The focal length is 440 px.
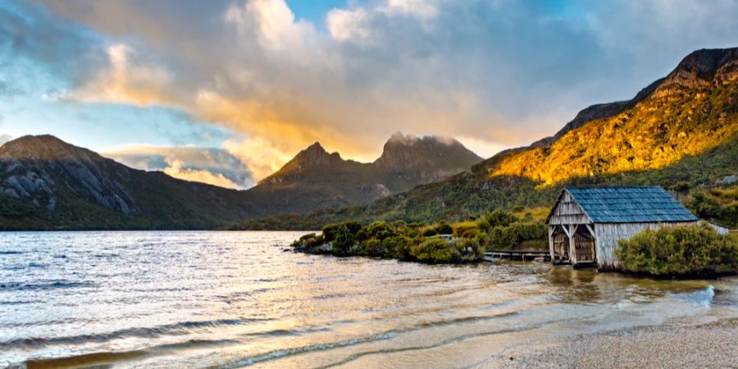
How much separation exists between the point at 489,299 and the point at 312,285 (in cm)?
1274

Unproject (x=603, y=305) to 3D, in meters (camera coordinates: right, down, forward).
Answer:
(10.48, 5.39, 19.52)

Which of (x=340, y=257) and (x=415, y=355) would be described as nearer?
(x=415, y=355)

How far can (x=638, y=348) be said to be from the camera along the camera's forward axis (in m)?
12.3

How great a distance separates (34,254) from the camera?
200ft

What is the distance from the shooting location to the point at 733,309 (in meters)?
17.2

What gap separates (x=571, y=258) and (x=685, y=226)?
9428mm

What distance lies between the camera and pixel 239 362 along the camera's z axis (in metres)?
12.6

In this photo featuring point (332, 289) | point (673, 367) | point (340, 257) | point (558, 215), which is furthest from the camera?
point (340, 257)

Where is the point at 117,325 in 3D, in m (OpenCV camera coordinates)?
(-10.32, 5.81, 17.97)

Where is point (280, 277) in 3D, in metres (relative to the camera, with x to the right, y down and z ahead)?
(-7.29, 7.63, 35.88)

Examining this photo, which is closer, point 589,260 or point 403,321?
point 403,321

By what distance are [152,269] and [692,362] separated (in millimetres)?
44556

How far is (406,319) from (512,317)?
14.2 ft

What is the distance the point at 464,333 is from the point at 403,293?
10.3 metres

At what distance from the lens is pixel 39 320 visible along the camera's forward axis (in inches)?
763

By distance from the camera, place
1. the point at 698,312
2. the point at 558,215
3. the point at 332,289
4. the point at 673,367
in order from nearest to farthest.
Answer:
the point at 673,367 < the point at 698,312 < the point at 332,289 < the point at 558,215

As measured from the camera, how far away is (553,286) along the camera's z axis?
26344 mm

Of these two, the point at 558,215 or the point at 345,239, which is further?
the point at 345,239

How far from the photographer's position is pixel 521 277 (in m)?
31.7

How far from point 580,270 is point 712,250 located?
964 cm

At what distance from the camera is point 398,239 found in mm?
58062

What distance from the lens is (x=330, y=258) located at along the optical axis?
58312 mm
